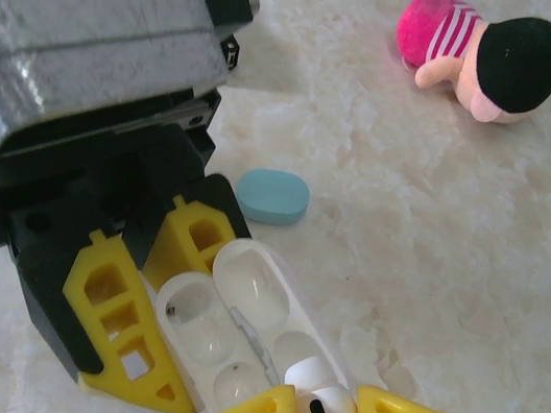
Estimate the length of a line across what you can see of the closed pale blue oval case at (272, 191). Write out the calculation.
True span: about 4.4 cm
Endpoints: (267, 223), (276, 170)
Span in the image = sqrt((276 - 267)^2 + (223 - 170)^2) = 54 px
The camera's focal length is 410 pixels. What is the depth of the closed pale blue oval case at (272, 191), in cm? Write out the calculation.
Depth = focal length * true span / span in the image = 410 * 4.4 / 54 = 33.4 cm
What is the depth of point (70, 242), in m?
0.11
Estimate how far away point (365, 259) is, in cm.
35.3
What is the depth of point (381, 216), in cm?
37.5
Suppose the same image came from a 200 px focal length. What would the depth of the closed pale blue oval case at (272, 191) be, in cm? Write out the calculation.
Depth = focal length * true span / span in the image = 200 * 4.4 / 54 = 16.3 cm
